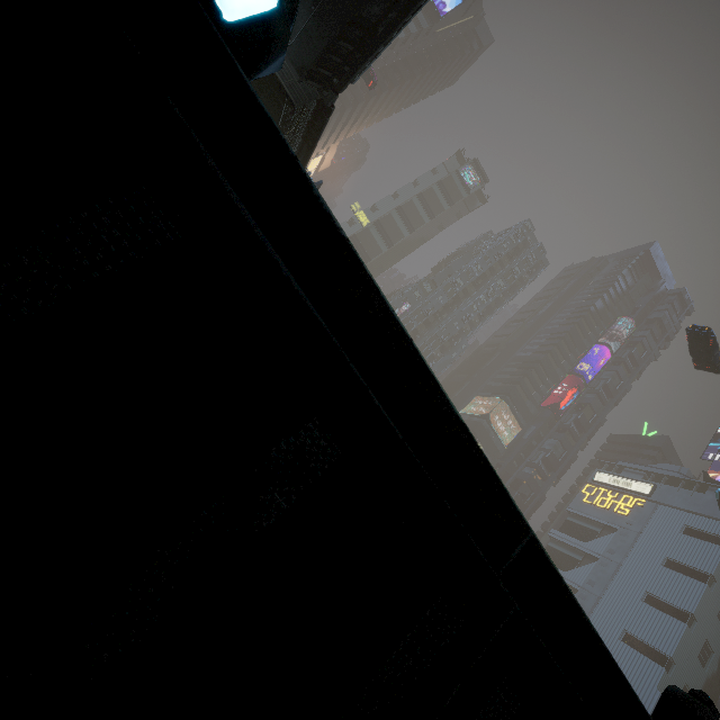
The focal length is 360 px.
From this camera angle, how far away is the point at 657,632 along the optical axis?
4384 centimetres

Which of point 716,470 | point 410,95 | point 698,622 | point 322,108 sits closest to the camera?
point 322,108

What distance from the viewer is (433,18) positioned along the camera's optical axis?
64.1 meters

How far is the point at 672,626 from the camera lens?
1718 inches

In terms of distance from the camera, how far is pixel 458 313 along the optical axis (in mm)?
71125

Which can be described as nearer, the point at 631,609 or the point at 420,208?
the point at 631,609

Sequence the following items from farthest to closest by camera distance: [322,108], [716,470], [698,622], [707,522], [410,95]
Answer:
[410,95]
[716,470]
[707,522]
[698,622]
[322,108]

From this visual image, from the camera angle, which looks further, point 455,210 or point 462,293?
point 455,210

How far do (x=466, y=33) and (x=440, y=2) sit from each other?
14.9 meters

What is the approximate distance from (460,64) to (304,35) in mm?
92715

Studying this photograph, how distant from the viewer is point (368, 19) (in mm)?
9125

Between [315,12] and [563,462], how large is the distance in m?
82.8

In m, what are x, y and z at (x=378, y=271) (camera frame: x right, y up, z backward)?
(3.66, 17.40, -70.94)

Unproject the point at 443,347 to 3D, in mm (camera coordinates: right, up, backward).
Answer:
(16573, 2558, -71188)

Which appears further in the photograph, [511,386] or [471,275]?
[511,386]

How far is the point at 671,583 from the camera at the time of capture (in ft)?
155

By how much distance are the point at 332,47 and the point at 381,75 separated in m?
72.6

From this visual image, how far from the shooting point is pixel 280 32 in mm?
1450

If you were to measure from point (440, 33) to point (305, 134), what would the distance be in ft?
263

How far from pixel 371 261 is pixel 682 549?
209 ft

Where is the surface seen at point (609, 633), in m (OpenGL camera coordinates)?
(32.17, -35.36, -46.47)

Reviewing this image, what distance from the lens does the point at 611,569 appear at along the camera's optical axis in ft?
173

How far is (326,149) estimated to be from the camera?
7800 centimetres
